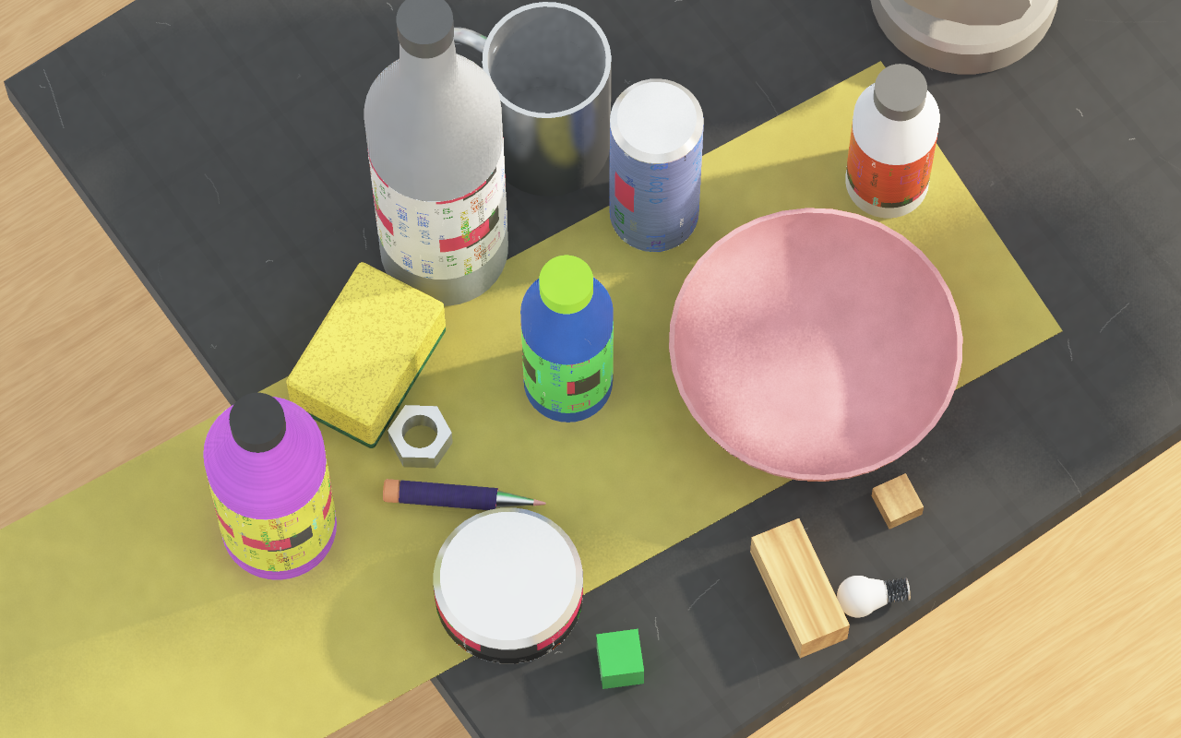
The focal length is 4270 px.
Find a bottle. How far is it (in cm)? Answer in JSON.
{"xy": [437, 161], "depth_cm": 233.8}
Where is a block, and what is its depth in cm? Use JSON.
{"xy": [620, 659], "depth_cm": 241.3}
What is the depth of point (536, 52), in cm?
252.4
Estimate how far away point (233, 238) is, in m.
2.535
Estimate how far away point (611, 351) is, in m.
2.437
